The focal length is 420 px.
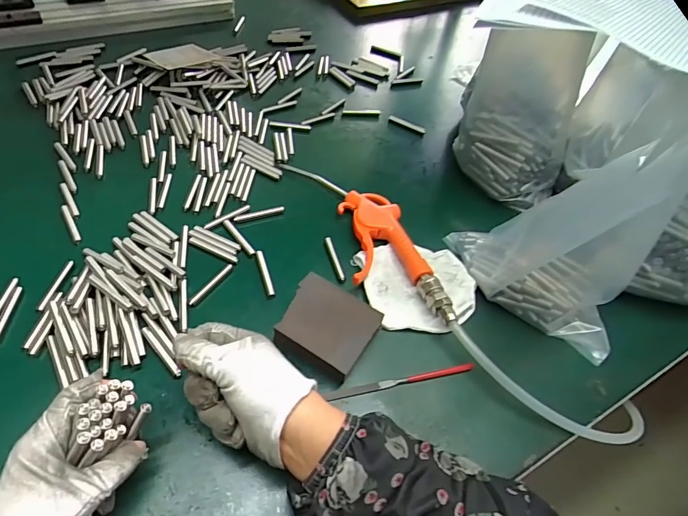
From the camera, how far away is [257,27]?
2.617 ft

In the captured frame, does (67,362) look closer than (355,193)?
Yes

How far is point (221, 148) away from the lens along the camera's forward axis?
1.799 ft

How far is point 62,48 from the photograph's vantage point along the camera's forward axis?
64.3 cm

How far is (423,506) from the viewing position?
25.8 centimetres

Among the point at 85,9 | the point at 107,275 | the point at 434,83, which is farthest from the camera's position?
the point at 434,83

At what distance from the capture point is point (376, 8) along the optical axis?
0.884m

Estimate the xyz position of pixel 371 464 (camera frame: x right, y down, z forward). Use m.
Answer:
(0.016, 0.125, 0.259)

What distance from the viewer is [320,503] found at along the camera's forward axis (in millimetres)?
264

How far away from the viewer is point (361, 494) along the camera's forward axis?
256mm

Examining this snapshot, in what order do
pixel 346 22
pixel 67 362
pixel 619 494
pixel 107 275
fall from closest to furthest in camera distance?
pixel 67 362
pixel 107 275
pixel 346 22
pixel 619 494

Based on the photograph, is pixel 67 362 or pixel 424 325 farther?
pixel 424 325

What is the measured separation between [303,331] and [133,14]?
0.706m

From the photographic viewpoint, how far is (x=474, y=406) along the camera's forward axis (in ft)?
1.222

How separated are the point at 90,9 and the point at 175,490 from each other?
2.611 feet

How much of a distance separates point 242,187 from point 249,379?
29.2 cm

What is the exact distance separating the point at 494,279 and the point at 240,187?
0.990 ft

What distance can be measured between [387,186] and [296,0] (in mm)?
569

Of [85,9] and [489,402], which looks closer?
[489,402]

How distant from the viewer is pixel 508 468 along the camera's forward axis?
13.88 inches

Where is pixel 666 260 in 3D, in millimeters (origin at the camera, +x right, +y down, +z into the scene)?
(314, 2, 441)

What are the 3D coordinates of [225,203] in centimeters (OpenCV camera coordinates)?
(-14.0, -6.4, 48.7)

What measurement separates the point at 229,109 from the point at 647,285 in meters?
0.558
